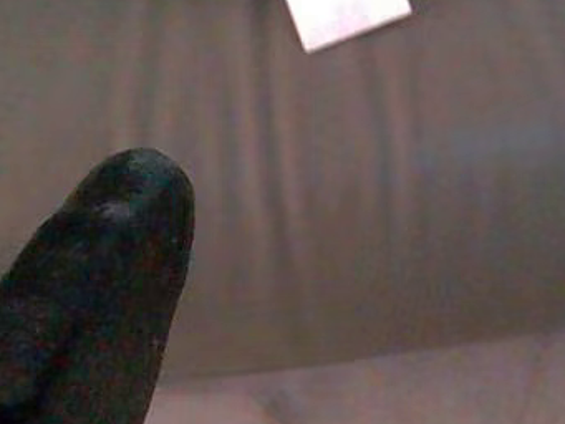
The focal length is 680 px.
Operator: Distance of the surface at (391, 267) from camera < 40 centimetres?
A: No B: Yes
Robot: B
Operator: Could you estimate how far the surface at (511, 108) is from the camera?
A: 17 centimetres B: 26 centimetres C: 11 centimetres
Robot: B
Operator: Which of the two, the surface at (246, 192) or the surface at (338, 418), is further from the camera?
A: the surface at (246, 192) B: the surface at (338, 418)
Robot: B
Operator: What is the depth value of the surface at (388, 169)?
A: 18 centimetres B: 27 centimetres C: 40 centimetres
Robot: B
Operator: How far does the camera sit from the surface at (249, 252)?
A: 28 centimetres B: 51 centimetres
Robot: A
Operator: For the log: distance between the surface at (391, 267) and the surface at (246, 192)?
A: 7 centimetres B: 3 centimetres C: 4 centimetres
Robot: A
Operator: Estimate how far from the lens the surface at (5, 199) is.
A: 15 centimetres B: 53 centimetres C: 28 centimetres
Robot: C
